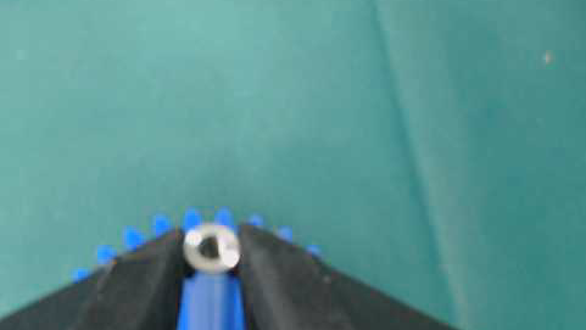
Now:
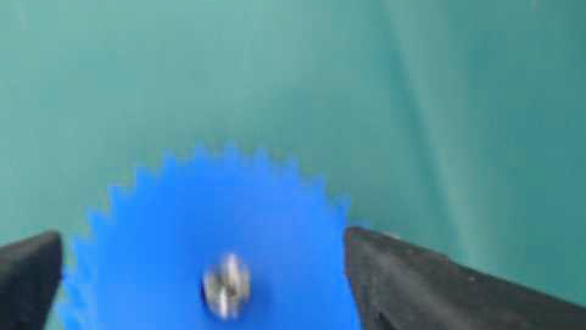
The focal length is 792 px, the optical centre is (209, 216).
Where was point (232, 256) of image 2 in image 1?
moved
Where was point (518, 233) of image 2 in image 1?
[513, 289]
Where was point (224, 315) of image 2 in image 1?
moved
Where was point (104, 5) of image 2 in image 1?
[94, 27]
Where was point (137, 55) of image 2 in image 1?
[127, 83]
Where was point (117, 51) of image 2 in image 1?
[106, 78]
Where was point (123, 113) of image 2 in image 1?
[111, 146]
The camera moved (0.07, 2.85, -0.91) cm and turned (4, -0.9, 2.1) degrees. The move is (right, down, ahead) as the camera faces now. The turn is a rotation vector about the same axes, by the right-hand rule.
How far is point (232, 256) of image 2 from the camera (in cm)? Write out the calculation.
Same point in image 1: it moved, so can't triangulate
Depth by eye: about 20.0 cm
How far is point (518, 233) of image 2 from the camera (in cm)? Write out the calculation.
Same point in image 1: (513, 289)
Lens distortion: small
Corrected for the turn = (513, 289) rotated by (-4, 0.9, -2.1) degrees = (534, 334)
Shift in y = 334 - 233 = 101 px
Pixels from centre = 334 - 216 = 118 px
Depth = (focal length * move down - pixels from centre * move ahead) / shift = (792 * 2.85 - 118 * (-0.91)) / 101 = (2257.2 - (-107.38)) / 101 = 2364.58 / 101 = 23.4 cm
